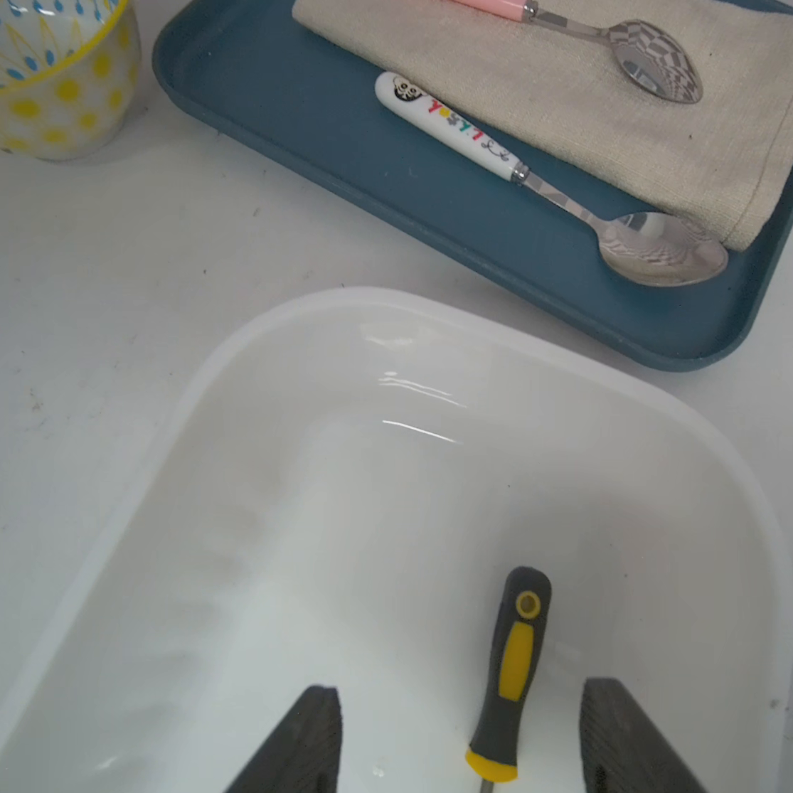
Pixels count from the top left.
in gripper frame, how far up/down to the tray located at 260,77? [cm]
12.5 centimetres up
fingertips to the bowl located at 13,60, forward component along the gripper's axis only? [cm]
around 22.4 centimetres
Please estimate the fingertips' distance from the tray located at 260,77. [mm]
around 270 millimetres
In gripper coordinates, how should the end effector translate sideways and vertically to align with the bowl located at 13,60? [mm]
209 millimetres to the left, then 132 millimetres up
